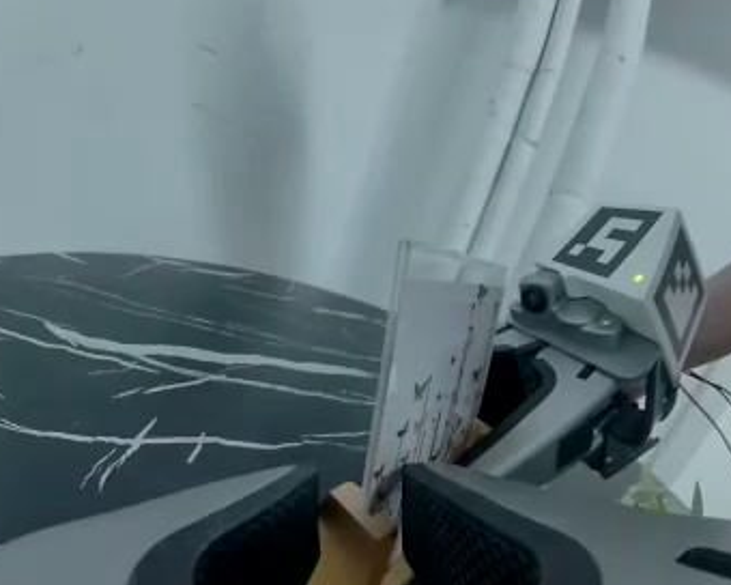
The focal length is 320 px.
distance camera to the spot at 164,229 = 41.4 cm
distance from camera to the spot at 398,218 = 89.3 cm
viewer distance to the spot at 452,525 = 7.1 cm
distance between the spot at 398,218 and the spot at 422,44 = 50.1 cm
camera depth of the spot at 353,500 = 9.5 cm
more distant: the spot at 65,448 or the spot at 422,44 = the spot at 422,44
